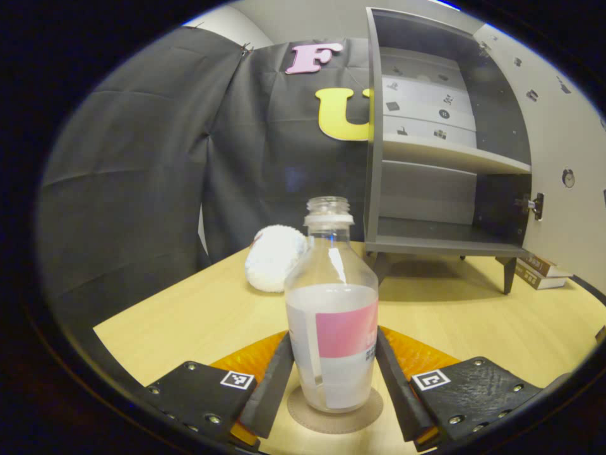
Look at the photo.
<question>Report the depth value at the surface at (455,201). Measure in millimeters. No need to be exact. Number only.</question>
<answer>482</answer>
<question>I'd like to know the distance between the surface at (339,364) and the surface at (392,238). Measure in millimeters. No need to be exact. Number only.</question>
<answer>300</answer>
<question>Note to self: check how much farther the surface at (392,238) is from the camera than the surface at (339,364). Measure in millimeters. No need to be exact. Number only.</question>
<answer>253</answer>
